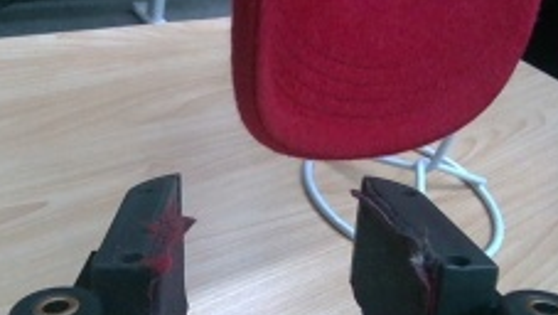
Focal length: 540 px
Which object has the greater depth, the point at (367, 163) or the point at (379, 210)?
the point at (367, 163)
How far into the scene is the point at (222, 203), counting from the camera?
31.9 centimeters
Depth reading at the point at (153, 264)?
7.2 centimeters
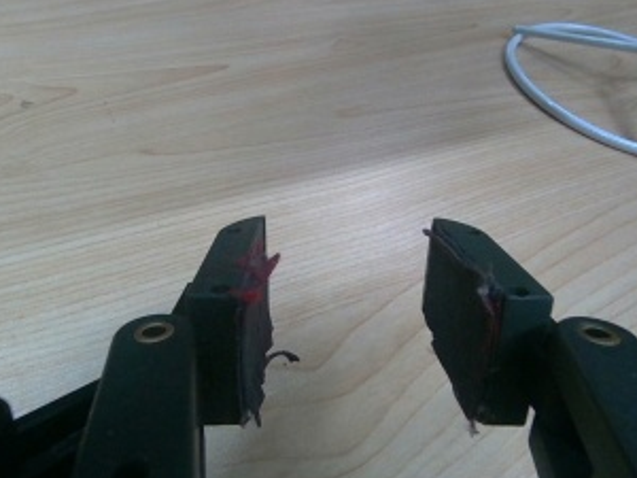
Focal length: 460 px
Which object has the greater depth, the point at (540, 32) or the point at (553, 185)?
the point at (540, 32)
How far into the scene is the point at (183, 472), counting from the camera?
4.7 centimeters
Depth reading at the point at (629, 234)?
19.6 centimeters
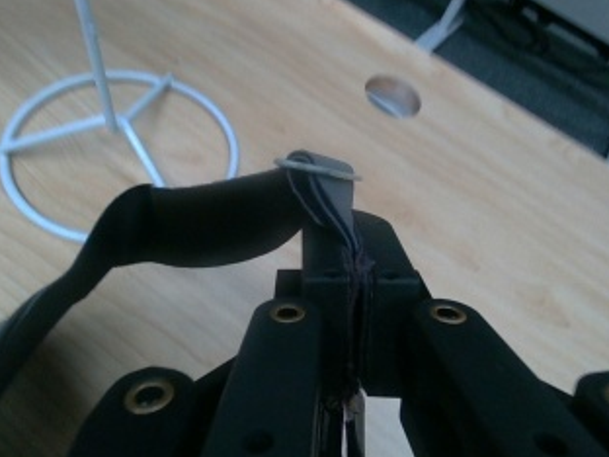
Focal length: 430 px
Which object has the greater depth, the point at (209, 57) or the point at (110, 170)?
the point at (209, 57)
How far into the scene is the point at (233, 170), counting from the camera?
27.4 centimeters
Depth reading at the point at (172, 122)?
28.5 centimeters
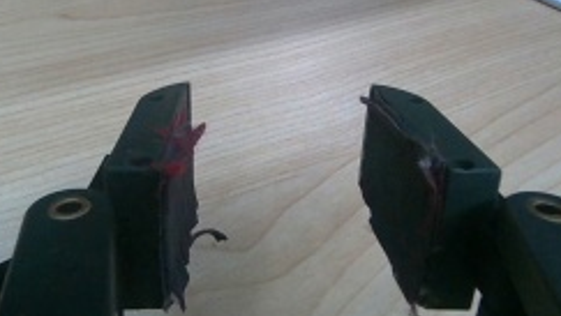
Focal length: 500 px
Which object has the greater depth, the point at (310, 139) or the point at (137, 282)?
the point at (310, 139)
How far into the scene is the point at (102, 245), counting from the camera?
6.3 centimeters
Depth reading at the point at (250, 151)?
16.0 centimeters
